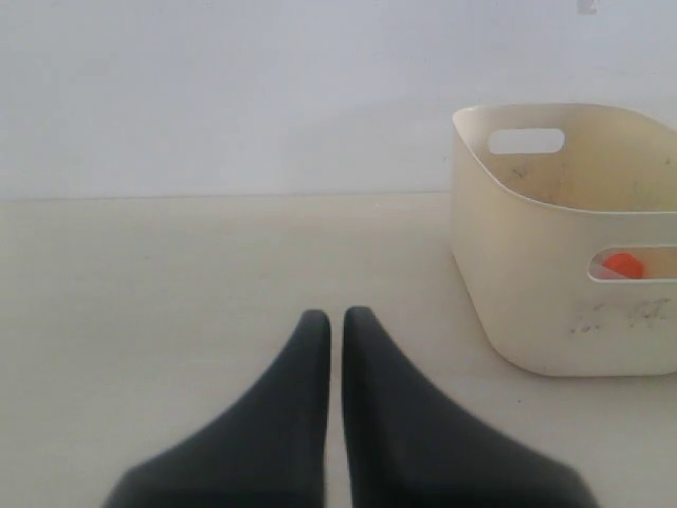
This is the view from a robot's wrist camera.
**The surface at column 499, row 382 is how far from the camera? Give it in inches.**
15.4

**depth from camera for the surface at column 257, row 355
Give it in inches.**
16.7

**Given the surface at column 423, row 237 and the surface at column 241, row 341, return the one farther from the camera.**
surface at column 423, row 237

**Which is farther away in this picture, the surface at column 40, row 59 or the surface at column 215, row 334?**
surface at column 40, row 59

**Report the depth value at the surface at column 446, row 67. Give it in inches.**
24.3

